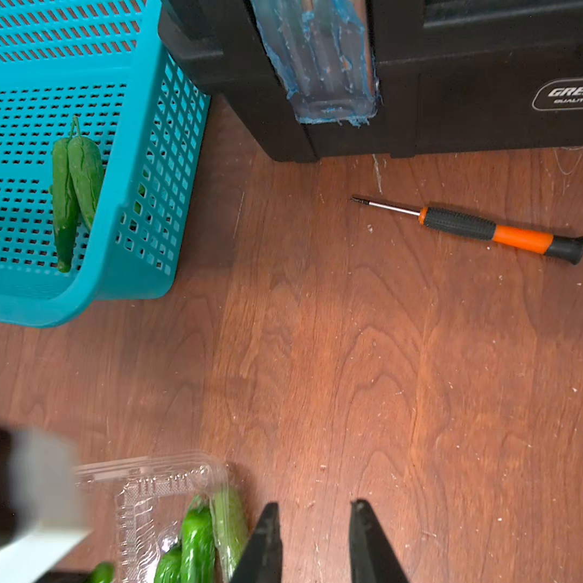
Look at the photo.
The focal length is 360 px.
In the approach direction, what's the distance between the fingertips and the screwdriver at x=457, y=223 (inches)? Answer: 6.7
How far do I need to slide sideways to line up with the screwdriver at x=457, y=223 (inches)? Use signs: + is left. Answer: -3.2
